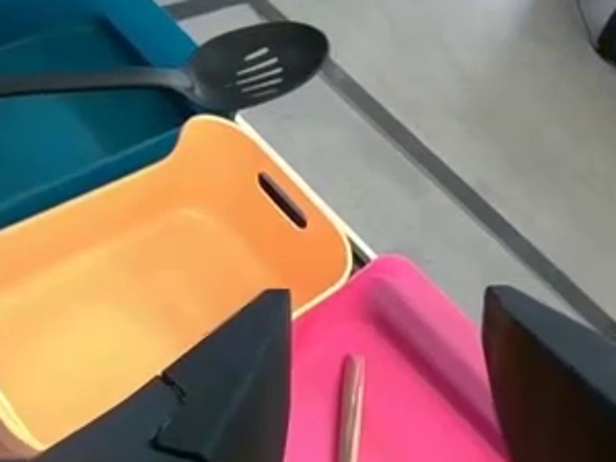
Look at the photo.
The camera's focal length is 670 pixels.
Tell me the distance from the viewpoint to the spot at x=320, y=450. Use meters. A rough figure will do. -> ~0.40 m
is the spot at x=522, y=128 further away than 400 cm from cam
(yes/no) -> no
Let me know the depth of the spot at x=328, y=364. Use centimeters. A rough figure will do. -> ~43 cm
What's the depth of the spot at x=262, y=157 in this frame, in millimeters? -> ~418 mm
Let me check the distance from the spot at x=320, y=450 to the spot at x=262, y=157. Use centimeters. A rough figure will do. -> ~18 cm
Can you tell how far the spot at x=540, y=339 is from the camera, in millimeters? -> ~85 mm
